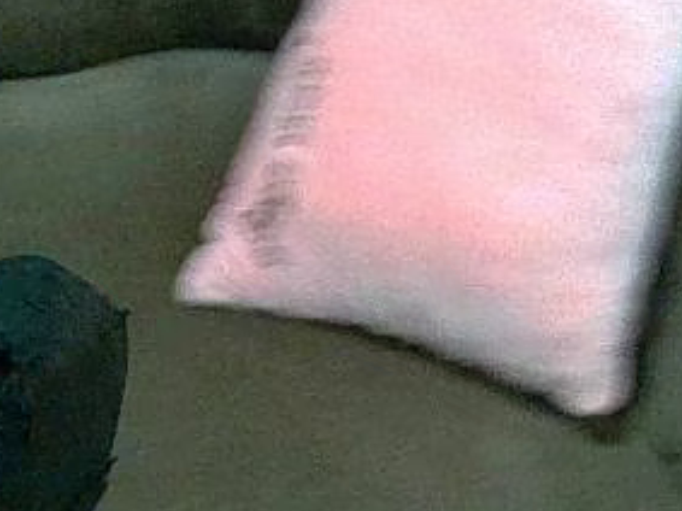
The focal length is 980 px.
(1) Please compute the straight-line distance between the spot at [112, 95] and the spot at [413, 271]. Report lengths in millimeters.
Solution: 374
(2) nearer the camera? the spot at [644, 502] or the spot at [112, 95]
Solution: spot at [644, 502]
(3) What is the direct line distance between the spot at [307, 218] and the spot at [550, 394]? Report lengths in millimeters.
Solution: 177
(4) Length of the straight line joining the spot at [331, 372] and the spot at [644, 502]? Report lengths in millimeters.
Solution: 199
(5) What's the range from the camera to the spot at [331, 372]? Report lengths in millimeters.
Solution: 596
(6) Give me the range from the camera to the spot at [307, 218]. Report lengths in millimeters.
Solution: 578
(7) what depth is the spot at [596, 391] at
Report lengths in millimeters.
Solution: 564
